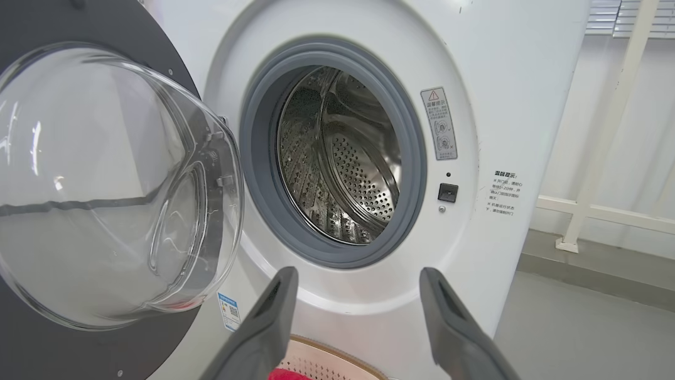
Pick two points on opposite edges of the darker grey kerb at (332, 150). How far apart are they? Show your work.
True span ≈ 32.6 cm
Opposite edges: (307, 39), (359, 267)
Span in pixels = √((359 − 307)² + (267 − 39)²) = 234 px
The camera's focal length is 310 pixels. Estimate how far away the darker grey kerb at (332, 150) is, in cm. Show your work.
Depth = focal length × true span / span in pixels = 310 × 32.6 / 234 = 43.2 cm
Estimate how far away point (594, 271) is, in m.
1.006
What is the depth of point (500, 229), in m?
0.341
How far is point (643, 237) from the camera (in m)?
1.046
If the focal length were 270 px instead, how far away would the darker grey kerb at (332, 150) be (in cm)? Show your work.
Depth = focal length × true span / span in pixels = 270 × 32.6 / 234 = 37.6 cm
